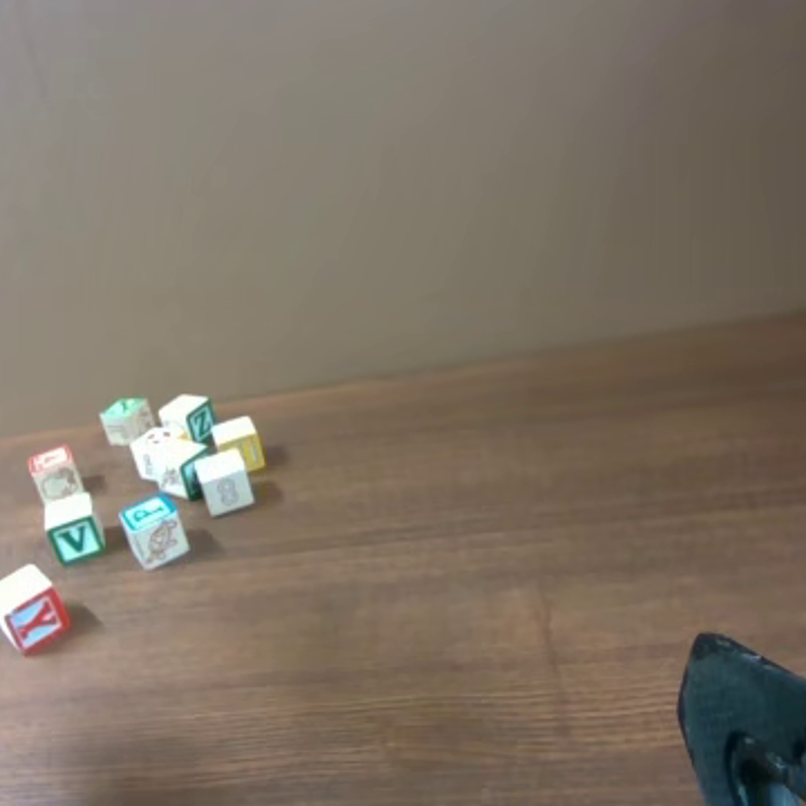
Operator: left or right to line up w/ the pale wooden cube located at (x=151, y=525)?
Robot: I'm going with left.
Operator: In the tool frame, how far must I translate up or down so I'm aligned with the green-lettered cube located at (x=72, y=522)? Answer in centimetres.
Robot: The up/down move of the end effector in its own frame that lines it up with the green-lettered cube located at (x=72, y=522) is 18.6 cm down.
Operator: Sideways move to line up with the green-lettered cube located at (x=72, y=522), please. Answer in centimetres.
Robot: Roughly 16.3 cm left for the green-lettered cube located at (x=72, y=522).
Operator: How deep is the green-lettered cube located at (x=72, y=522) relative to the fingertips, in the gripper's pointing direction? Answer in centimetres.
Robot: Estimated 30.8 cm.
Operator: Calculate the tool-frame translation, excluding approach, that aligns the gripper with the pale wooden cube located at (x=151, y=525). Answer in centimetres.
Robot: To center the pale wooden cube located at (x=151, y=525) on the tool axis, the gripper moves 10.9 cm left and 17.4 cm down.
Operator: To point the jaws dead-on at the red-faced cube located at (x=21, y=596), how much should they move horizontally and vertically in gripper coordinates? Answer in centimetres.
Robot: To line the gripper up with the red-faced cube located at (x=21, y=596) in its own frame, it should move 16.5 cm left and 18.1 cm down.
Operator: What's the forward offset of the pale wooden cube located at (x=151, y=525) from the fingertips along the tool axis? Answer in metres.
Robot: 0.289 m.
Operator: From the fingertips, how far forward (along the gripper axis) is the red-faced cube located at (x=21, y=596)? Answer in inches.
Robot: About 9.1 in, forward only.
